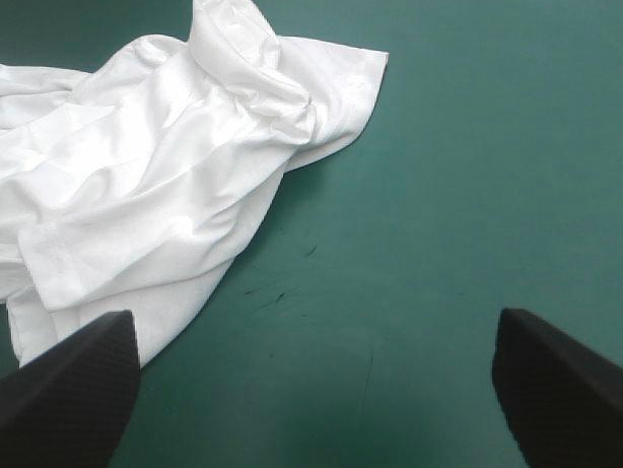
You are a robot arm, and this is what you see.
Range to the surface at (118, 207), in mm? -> It's roughly 272 millimetres from the lens.
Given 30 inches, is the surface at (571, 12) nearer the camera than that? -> yes
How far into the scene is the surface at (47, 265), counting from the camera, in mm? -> Its depth is about 269 millimetres.
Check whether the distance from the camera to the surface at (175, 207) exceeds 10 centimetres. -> yes
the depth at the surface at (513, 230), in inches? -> I'd estimate 11.7 inches.
